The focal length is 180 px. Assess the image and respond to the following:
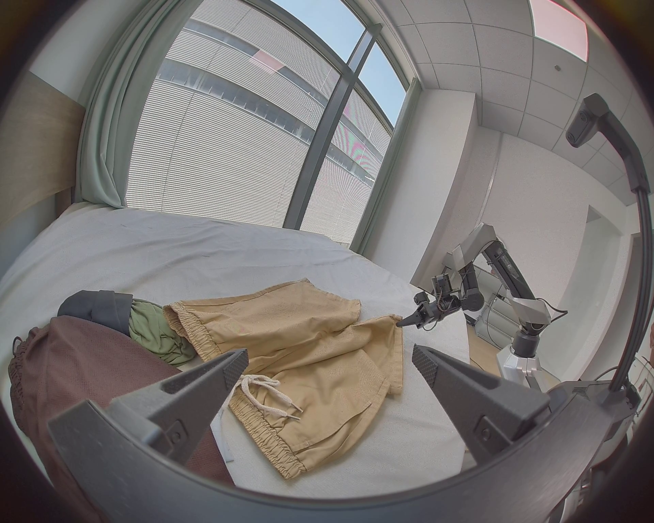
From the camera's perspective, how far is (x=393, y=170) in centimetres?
207.4

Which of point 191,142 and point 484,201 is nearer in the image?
point 191,142

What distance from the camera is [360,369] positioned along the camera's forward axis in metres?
0.324

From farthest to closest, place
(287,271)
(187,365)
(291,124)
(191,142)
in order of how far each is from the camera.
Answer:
1. (291,124)
2. (191,142)
3. (287,271)
4. (187,365)

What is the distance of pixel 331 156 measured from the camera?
1570 mm

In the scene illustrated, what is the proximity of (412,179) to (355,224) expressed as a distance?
944 millimetres

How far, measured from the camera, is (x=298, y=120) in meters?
1.226

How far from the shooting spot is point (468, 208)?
6.683 feet

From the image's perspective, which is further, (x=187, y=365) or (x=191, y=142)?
(x=191, y=142)

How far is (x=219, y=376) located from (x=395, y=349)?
0.459 metres

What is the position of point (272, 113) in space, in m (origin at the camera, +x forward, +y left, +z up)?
(1.056, 0.411, 1.126)

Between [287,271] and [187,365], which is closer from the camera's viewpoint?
[187,365]

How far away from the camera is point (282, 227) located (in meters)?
1.634

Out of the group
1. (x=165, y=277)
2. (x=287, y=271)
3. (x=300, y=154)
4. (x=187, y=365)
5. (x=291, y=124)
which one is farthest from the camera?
(x=300, y=154)

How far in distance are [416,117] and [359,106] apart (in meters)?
0.937

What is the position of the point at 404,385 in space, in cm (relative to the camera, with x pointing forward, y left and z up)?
(32.3, -17.4, -27.6)

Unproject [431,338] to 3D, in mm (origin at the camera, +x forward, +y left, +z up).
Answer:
(552, -381, -281)

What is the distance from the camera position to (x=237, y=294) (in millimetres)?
419

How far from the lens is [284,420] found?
18.3cm

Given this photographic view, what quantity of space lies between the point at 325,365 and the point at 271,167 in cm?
144.6

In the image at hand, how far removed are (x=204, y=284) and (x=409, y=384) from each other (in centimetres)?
55.2

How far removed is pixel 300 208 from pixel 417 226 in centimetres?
142.0

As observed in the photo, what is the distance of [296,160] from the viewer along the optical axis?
1.419m
